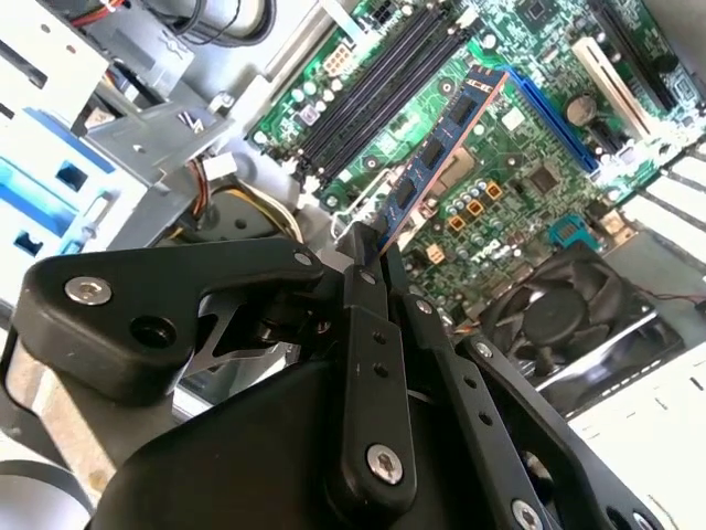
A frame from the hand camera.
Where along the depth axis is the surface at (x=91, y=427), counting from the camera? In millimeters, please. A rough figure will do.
The depth is 62 millimeters.
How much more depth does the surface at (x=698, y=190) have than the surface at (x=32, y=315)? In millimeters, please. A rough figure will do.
Estimated 233 millimeters.
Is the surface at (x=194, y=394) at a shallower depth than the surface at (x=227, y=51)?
yes
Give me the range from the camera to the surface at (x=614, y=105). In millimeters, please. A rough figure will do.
Close to 306 millimeters.
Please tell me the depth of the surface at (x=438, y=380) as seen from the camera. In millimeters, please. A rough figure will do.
91 millimeters.
